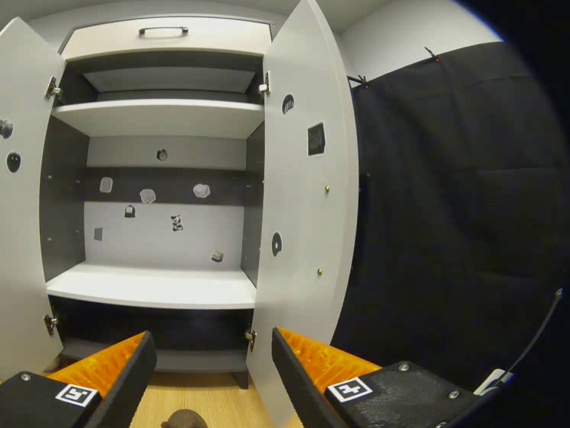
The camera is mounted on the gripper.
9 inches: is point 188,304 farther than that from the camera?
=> yes
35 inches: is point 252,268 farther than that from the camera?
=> no
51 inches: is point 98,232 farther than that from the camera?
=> no
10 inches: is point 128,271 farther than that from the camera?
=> yes
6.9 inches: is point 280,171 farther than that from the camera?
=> yes
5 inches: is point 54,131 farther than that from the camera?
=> yes
